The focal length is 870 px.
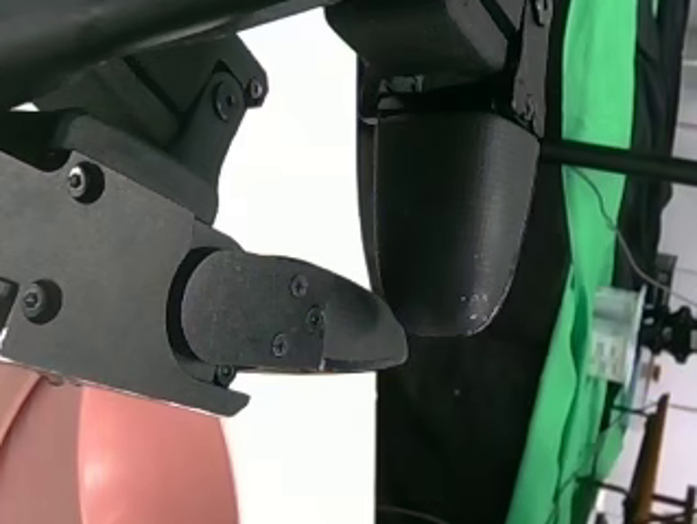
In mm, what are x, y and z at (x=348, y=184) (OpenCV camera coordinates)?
(1, -52, 573)

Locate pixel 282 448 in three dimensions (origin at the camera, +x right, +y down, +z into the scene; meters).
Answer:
(-0.039, 0.113, 0.550)

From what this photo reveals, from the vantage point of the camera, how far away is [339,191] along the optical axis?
56.3cm

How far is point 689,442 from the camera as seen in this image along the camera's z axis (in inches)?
78.82

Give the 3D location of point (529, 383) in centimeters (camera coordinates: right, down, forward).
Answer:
(19.1, 12.6, 91.0)

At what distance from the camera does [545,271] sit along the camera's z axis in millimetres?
864

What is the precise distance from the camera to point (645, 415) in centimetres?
140.5

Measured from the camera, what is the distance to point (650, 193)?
48.03 inches

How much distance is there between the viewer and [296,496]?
1.903 feet

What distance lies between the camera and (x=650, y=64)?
45.79 inches

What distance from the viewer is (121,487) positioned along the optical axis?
331mm

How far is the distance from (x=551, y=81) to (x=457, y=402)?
1.177 ft

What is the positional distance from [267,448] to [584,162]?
40.5 cm

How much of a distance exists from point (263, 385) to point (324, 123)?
0.158 metres

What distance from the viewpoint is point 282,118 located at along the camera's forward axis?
0.475 meters
